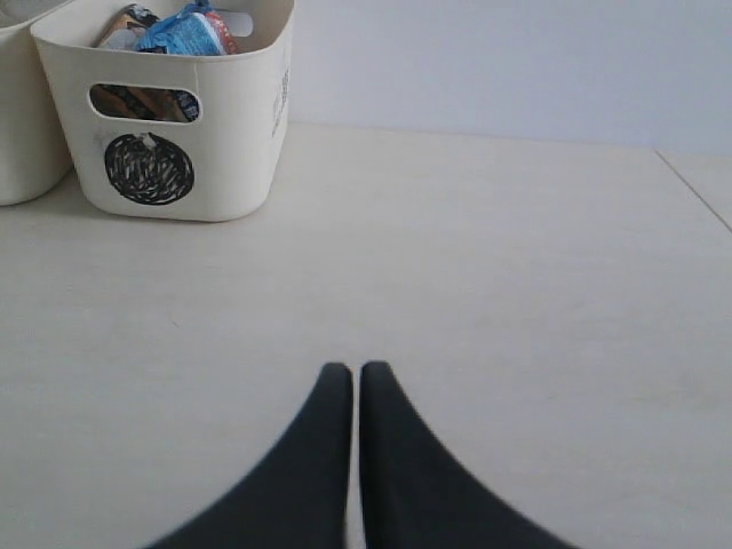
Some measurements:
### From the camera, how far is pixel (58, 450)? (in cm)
29.7 centimeters.

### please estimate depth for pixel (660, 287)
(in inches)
17.7 inches.

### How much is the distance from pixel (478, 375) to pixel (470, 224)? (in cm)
18.1 centimeters.

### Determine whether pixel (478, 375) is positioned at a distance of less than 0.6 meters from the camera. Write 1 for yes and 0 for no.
1

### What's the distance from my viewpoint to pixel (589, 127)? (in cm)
65.5 centimeters.

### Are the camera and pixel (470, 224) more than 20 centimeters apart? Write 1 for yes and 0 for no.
1

